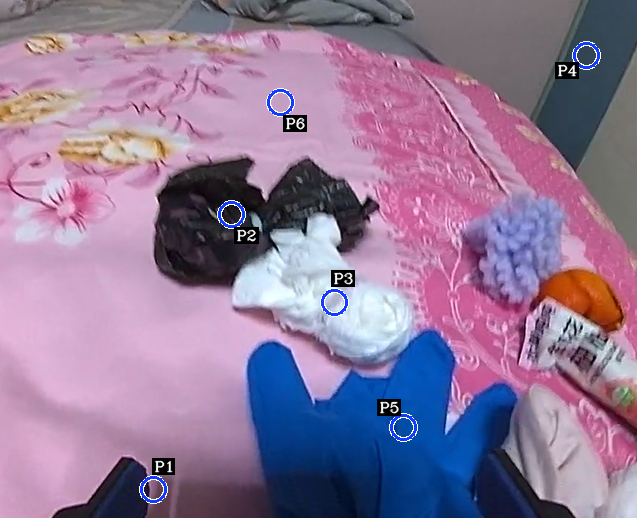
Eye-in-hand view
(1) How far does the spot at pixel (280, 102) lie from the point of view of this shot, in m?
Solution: 0.405 metres
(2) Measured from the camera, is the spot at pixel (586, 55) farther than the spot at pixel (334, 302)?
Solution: yep
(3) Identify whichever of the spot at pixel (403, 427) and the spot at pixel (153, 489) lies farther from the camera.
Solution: the spot at pixel (403, 427)
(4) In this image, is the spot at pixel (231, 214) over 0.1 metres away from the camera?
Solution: yep
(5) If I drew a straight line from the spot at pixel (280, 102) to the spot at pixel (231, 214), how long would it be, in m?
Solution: 0.238 metres
